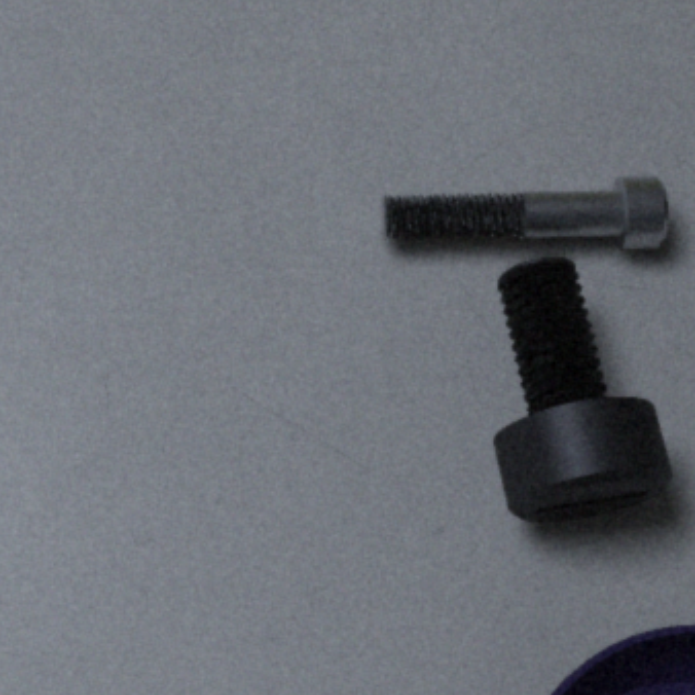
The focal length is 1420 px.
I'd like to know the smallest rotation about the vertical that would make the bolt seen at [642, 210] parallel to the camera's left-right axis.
Approximately 2°.

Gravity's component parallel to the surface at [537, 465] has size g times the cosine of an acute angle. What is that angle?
Approximately 45°.

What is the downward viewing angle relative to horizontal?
Approximately 70°.

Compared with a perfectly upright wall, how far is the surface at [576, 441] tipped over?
Approximately 75°.

